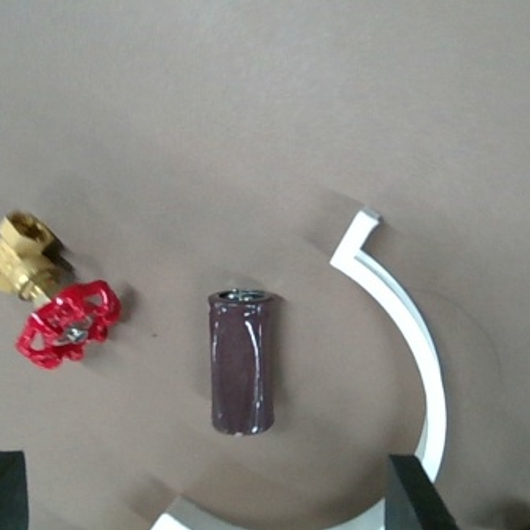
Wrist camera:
Q1. In end-effector terms, how much left/right and up/down until the tool tip points at the capacitor located at (242, 362)? Measure in mm.
A1. Shift 10 mm right and 5 mm up.

Q2. In the eye-in-hand camera, how far vertically is the red handle located at (71, 324) from the gripper's approach line? Measure in mm.
A2. Just 21 mm up.

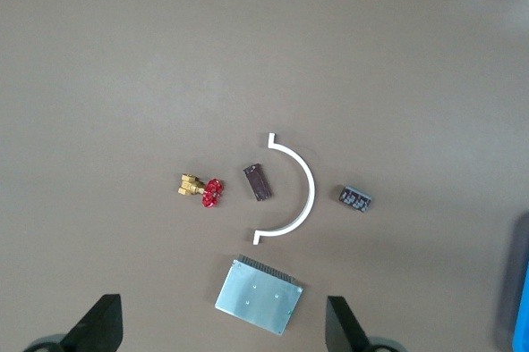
Q3. In end-effector terms, how much left/right and up/down until the tool tip points at the capacitor located at (259, 182)? Measure in mm.
A3. Shift 33 mm right and 26 mm up.

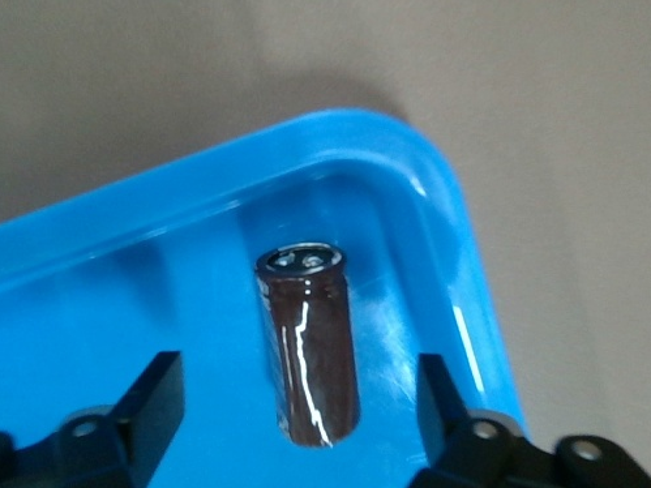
Q4. In end-effector terms, how much left/right and up/down until the tool tip points at the dark brown capacitor located at (307, 354)? Measure in mm.
A4. Shift 3 mm right and 15 mm up.

